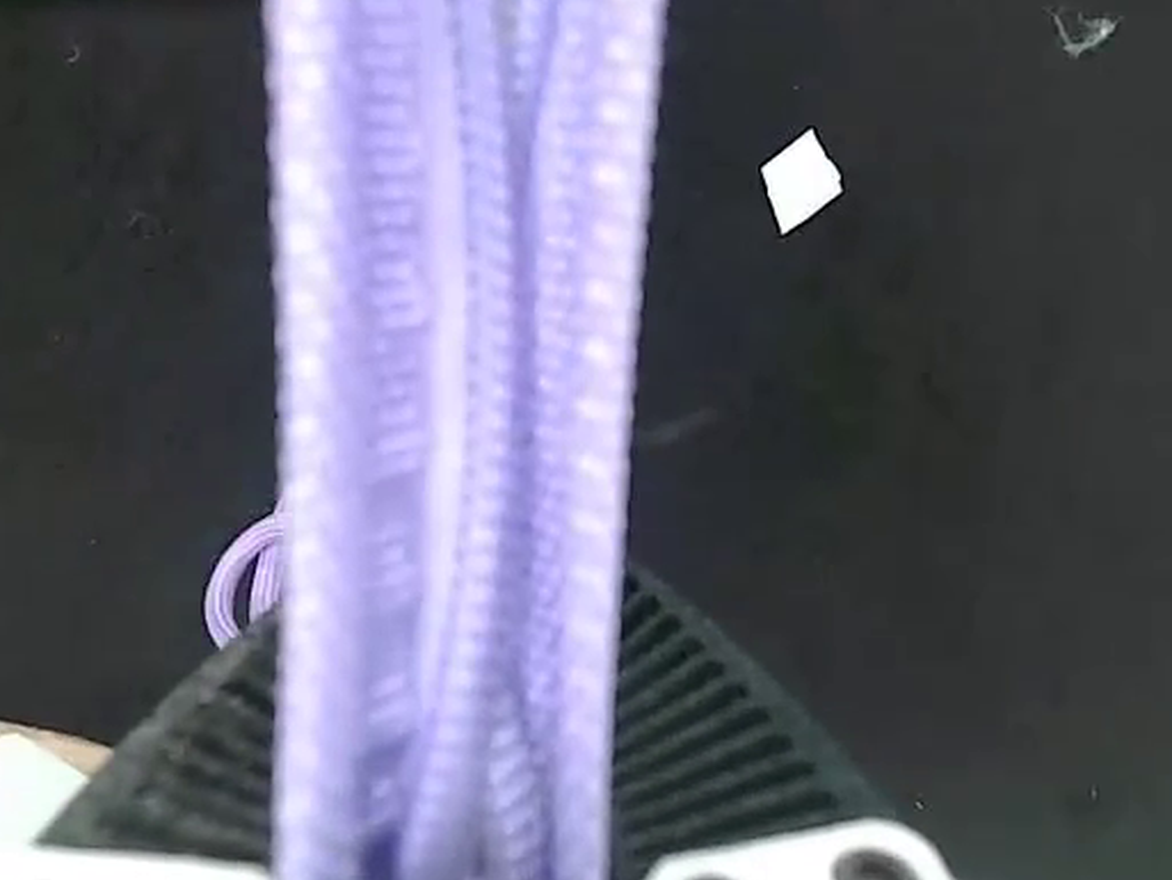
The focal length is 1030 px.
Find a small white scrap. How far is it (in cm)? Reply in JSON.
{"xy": [803, 179], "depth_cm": 30.4}
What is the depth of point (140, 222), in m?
0.25
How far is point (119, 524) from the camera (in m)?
0.26
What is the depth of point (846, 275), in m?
0.31
